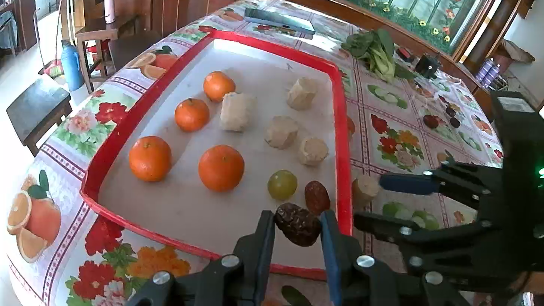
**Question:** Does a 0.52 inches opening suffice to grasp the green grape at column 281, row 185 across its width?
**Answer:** no

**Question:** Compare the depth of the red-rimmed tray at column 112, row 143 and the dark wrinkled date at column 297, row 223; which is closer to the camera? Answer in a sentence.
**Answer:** Comparing how far the red-rimmed tray at column 112, row 143 and the dark wrinkled date at column 297, row 223 are from the camera, the nearer is the dark wrinkled date.

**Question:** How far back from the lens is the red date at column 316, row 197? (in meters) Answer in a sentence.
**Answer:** In camera coordinates, the red date at column 316, row 197 has a depth of 0.185 meters.

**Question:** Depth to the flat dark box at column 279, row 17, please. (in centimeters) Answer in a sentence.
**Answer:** The flat dark box at column 279, row 17 appears at a camera distance of 46.4 centimeters.

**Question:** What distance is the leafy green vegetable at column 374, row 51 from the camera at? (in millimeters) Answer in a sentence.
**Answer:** The leafy green vegetable at column 374, row 51 sits 425 millimeters from the camera.

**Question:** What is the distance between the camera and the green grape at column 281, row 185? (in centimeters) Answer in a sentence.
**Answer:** The distance between the lens and the green grape at column 281, row 185 is 17.5 centimeters.

